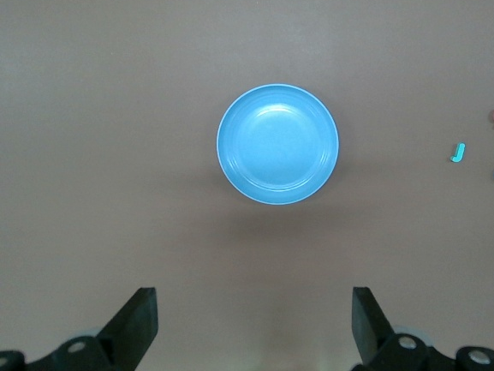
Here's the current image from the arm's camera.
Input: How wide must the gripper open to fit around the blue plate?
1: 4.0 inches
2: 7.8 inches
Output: 2
